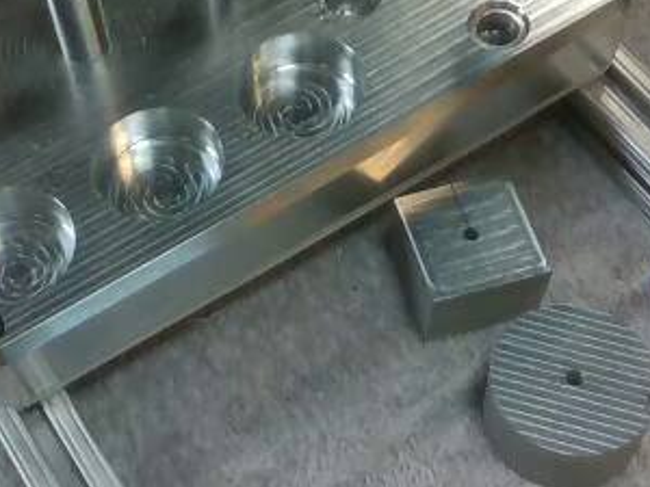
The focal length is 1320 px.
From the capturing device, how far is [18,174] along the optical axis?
1.304ft

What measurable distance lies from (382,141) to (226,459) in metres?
0.110

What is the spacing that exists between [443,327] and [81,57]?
0.144 metres

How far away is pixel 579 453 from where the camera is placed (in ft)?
1.254

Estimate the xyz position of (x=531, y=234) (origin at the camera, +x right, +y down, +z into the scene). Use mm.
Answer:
(65, -3, 417)

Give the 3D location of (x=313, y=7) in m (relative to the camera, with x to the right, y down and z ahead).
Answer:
(-0.004, -0.076, 0.427)

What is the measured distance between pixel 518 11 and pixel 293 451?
0.513 ft

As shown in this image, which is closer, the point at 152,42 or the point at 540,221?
the point at 152,42

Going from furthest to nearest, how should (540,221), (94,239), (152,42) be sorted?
(540,221), (152,42), (94,239)

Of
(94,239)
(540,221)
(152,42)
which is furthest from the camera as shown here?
(540,221)

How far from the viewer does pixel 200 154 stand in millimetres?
405

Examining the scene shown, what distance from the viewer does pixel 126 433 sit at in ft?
1.364

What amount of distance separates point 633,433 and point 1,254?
19.2cm

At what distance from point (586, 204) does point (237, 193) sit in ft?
0.431

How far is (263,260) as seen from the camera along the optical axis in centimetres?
41.4

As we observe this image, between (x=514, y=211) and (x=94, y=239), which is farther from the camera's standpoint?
(x=514, y=211)

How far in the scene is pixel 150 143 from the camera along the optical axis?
407 mm

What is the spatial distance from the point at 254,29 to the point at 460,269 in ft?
0.332

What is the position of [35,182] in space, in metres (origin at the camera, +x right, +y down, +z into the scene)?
(-0.088, -0.018, 0.396)

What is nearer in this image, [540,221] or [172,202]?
[172,202]

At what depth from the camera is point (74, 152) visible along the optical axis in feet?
1.315

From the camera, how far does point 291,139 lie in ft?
1.321

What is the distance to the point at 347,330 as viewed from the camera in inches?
17.06
